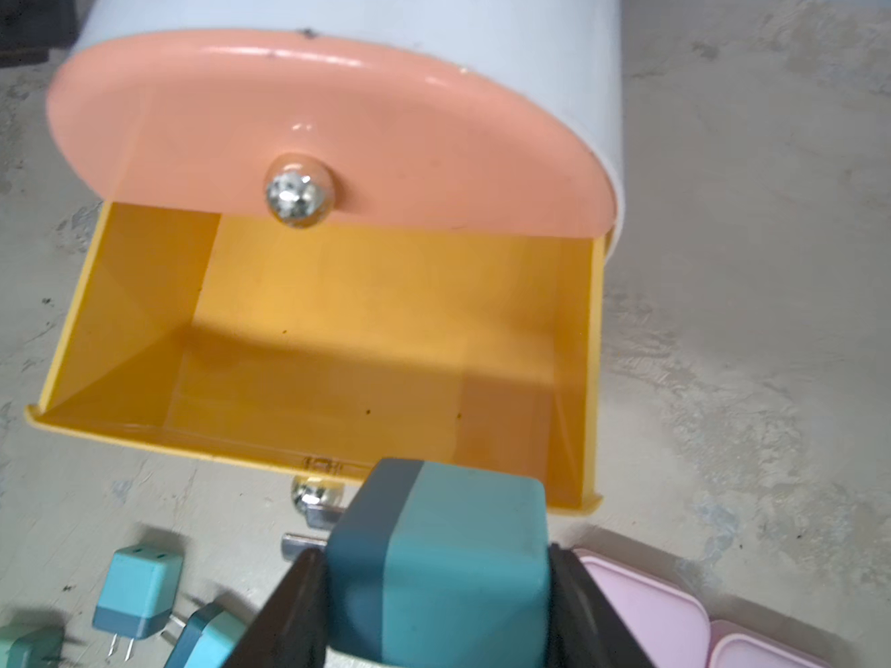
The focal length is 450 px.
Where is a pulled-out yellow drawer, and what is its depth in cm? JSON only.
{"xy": [318, 351], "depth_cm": 25.8}
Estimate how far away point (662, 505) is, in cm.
31.3
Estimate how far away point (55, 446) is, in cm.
36.0
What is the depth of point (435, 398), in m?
0.246
